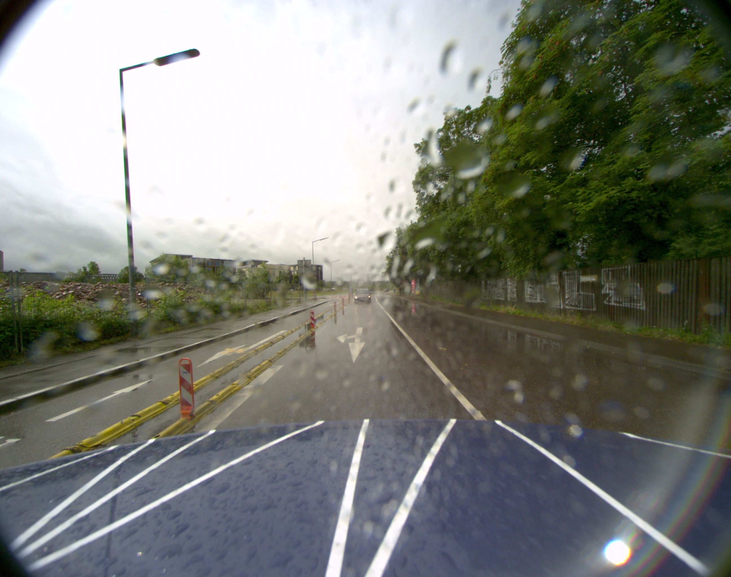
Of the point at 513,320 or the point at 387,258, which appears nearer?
the point at 513,320

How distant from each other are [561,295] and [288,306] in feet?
65.9

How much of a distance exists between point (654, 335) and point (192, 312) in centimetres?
1650

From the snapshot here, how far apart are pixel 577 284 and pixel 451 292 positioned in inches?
568

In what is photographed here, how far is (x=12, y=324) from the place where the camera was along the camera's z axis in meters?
5.74

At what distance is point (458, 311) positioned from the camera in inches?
636

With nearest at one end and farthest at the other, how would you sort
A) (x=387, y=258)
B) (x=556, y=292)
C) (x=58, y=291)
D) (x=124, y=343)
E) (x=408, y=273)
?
(x=124, y=343), (x=556, y=292), (x=58, y=291), (x=408, y=273), (x=387, y=258)

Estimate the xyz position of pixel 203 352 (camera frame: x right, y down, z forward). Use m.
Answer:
(-4.82, 1.80, 7.56)

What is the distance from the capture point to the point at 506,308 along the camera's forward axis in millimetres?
14510

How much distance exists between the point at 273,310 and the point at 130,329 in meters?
11.3

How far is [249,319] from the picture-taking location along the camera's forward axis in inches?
570

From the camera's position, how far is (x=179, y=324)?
10.8 metres

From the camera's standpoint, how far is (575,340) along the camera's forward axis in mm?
9763

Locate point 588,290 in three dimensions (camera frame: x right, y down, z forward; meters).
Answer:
(7.96, -0.04, 9.22)

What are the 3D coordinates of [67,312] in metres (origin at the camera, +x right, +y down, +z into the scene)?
(-8.69, 0.60, 7.45)

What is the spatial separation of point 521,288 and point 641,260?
496cm

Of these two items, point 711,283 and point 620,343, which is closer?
point 711,283

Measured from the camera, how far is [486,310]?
15.6 m

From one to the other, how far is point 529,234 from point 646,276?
3.33 metres

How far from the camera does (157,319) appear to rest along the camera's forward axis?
9.87m

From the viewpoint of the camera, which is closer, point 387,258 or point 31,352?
point 31,352

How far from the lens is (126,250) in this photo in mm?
7889

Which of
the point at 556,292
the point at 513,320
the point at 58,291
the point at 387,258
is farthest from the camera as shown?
the point at 387,258
